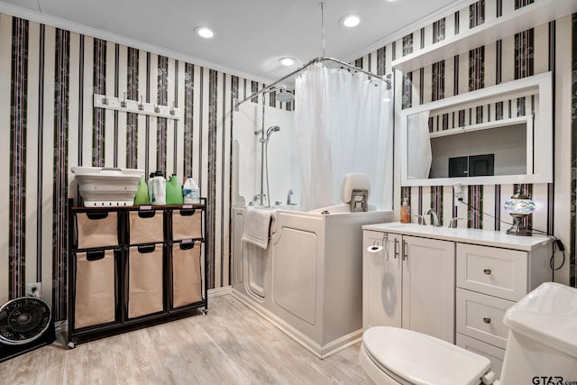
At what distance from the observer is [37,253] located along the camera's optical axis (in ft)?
7.34

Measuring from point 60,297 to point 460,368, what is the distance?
9.17 feet

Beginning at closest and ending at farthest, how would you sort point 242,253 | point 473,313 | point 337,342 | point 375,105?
point 473,313, point 337,342, point 375,105, point 242,253

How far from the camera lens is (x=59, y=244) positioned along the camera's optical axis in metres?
2.31

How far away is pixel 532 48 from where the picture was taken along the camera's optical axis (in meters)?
1.73

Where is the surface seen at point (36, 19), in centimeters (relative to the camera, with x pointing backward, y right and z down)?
(-222, -195, -134)

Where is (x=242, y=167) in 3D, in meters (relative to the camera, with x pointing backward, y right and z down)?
(-3.17, -0.51, -0.28)

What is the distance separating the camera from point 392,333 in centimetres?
132

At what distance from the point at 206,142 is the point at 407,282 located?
2.31 meters

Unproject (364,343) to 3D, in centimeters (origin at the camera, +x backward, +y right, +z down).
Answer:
(-126, 33, 66)

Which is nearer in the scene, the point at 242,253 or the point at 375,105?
the point at 375,105

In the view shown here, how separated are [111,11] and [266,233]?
2093 mm

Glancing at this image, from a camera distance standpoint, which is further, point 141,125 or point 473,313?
point 141,125

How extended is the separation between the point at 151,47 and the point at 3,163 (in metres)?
1.52

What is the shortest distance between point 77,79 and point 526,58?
3.26m

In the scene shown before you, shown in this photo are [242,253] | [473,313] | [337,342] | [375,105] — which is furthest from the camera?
[242,253]

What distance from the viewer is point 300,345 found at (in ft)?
6.86

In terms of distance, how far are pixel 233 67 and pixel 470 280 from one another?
114 inches

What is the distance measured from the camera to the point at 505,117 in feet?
6.01

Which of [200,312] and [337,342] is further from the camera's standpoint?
[200,312]

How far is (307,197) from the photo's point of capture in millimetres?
2250

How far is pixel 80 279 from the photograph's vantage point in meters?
2.05

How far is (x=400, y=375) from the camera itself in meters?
1.05
